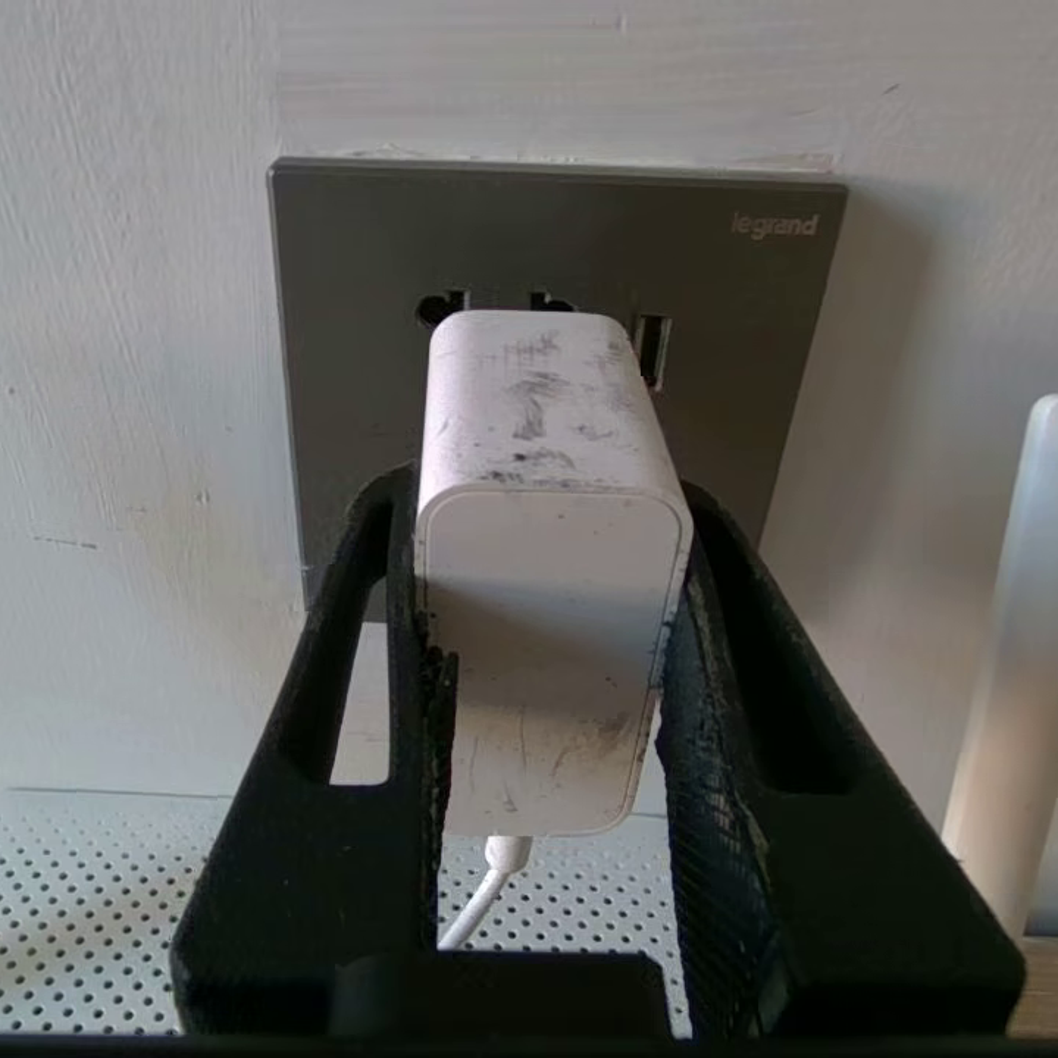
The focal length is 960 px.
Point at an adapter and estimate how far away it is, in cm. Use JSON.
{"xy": [548, 588], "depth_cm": 10.7}
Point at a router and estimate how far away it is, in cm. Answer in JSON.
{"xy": [12, 911], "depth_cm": 22.1}
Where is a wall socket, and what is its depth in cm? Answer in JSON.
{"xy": [732, 369], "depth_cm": 16.7}
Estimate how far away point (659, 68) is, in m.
0.152
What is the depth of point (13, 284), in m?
0.173
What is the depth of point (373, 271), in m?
0.160
